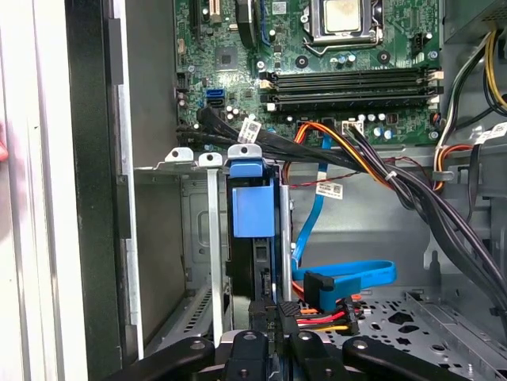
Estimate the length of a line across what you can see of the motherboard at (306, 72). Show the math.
Physical size: about 23.7 cm
Opposite edges: (177, 72), (441, 72)
Size in pixels = 441 - 177 = 264 px
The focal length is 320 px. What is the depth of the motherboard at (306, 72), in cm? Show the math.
Depth = focal length * physical size / size in pixels = 320 * 23.7 / 264 = 28.7 cm
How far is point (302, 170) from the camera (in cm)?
31.2
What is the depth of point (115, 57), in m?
0.153
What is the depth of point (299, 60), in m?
0.294
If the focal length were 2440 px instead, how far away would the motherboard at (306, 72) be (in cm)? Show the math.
Depth = focal length * physical size / size in pixels = 2440 * 23.7 / 264 = 219.0 cm
